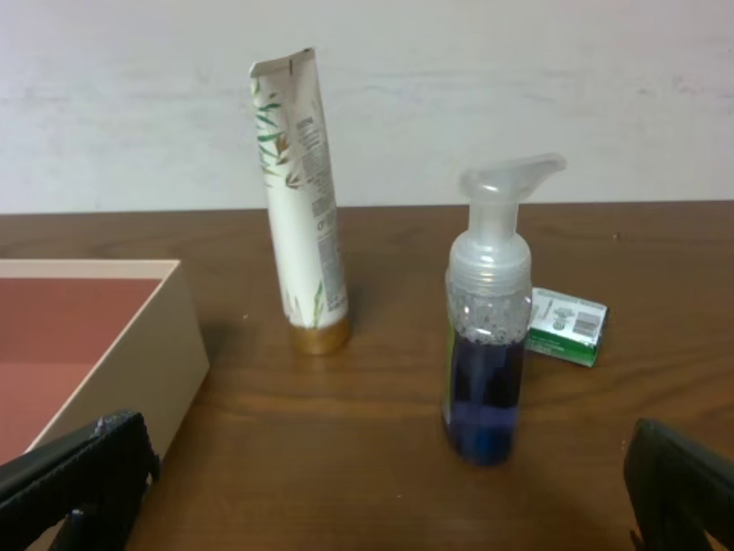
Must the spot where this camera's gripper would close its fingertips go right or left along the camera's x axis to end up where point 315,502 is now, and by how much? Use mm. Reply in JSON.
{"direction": "left", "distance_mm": 30}

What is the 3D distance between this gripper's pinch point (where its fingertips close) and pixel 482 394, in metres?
0.176

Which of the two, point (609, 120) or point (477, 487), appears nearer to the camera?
point (477, 487)

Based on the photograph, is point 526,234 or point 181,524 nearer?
point 181,524

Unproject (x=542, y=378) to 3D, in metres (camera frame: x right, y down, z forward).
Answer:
(0.124, 0.073, 0.346)

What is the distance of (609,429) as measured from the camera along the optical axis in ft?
1.000

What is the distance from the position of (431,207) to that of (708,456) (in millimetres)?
545

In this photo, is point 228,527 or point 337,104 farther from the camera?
point 337,104

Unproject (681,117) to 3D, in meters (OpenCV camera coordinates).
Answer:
(0.351, -0.177, 0.539)

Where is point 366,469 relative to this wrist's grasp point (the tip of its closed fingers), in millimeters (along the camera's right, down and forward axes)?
(-3, 79, 195)

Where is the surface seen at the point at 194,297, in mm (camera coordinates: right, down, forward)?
(-157, 20, 458)

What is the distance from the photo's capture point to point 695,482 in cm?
7.3

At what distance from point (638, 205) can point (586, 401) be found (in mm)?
362

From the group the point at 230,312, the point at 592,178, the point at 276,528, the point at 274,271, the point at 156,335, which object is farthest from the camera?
the point at 592,178

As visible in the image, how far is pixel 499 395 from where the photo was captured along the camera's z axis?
258mm

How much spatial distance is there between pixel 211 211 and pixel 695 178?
1.928 ft

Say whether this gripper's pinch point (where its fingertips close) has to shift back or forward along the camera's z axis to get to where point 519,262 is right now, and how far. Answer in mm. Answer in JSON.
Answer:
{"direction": "forward", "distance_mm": 142}

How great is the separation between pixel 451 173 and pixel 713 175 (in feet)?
1.016

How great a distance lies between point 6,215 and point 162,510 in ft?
1.816

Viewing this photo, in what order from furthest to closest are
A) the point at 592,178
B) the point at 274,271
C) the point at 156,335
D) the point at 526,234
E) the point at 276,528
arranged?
the point at 592,178 > the point at 526,234 > the point at 274,271 > the point at 156,335 > the point at 276,528

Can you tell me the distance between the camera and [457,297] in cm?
24.6

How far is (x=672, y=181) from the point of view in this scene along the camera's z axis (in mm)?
578

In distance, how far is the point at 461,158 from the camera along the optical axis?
57.9cm

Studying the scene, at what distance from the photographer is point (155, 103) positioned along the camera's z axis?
0.565 m

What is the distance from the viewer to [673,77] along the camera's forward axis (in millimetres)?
518

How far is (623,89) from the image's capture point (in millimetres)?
527
